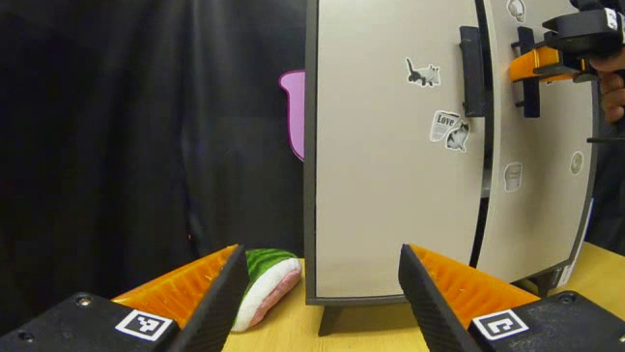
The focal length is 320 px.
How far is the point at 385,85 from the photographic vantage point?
1.311 feet

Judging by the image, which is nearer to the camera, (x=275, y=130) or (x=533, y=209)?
(x=533, y=209)

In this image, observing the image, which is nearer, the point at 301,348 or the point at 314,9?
the point at 314,9

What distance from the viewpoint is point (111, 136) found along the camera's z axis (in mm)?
566

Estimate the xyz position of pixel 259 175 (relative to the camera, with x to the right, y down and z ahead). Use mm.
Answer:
(-156, 1, 904)

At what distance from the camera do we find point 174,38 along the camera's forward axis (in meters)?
0.743

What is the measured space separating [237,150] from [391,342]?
69.8 cm

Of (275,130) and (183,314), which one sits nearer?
(183,314)

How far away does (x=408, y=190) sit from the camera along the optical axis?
0.435 metres

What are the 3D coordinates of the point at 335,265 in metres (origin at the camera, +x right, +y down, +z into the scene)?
(0.035, 0.163, 0.474)

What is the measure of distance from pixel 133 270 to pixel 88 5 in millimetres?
688

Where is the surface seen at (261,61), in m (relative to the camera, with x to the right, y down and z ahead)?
(-0.149, -0.362, 0.808)

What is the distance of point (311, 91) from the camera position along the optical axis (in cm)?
40.8

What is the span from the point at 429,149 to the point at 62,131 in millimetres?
615

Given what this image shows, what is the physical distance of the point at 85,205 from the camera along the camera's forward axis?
500mm

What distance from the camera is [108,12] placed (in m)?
0.444

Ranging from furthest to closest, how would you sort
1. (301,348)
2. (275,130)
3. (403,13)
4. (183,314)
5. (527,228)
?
(275,130) > (301,348) > (527,228) > (403,13) > (183,314)

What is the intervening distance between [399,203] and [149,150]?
0.626 m

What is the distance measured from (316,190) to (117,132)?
472 mm

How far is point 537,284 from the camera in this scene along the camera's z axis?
1.781ft

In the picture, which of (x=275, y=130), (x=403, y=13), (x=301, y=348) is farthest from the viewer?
(x=275, y=130)

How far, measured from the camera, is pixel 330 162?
433 mm

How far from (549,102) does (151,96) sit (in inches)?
33.89
